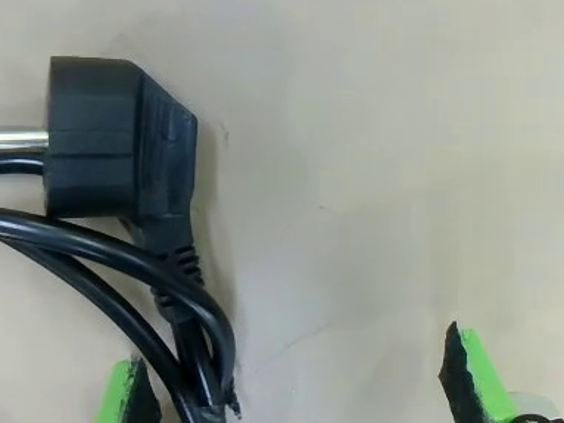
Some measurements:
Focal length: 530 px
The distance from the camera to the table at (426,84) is 0.137 m.
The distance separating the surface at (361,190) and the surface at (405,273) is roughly 0.029 m.
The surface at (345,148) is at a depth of 0.142 m.
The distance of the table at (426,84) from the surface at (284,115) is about 0.039 m.
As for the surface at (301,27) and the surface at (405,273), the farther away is the surface at (405,273).
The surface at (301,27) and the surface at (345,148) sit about 0.034 m from each other.
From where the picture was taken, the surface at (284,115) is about 0.139 m away.
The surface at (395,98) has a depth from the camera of 0.138 m.
